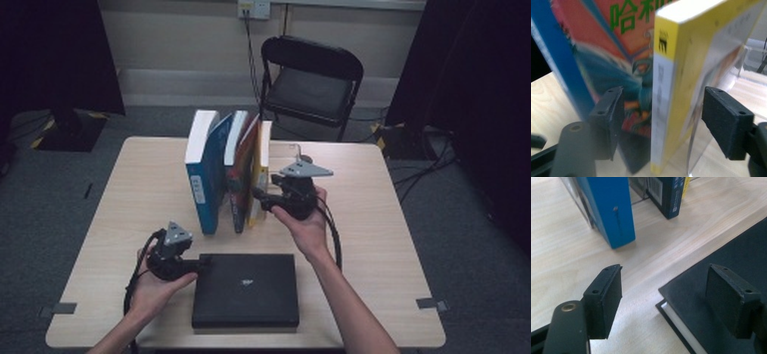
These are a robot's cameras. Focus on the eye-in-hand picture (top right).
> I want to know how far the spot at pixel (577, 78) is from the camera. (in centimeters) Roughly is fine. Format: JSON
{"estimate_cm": 18}
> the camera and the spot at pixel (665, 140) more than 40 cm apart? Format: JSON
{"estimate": false}
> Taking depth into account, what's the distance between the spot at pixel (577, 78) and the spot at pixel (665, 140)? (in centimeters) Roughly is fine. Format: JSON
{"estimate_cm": 12}
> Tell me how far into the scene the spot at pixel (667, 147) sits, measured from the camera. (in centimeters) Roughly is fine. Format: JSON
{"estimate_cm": 17}
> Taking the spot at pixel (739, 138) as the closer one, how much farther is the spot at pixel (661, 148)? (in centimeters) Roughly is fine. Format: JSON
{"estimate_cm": 9}
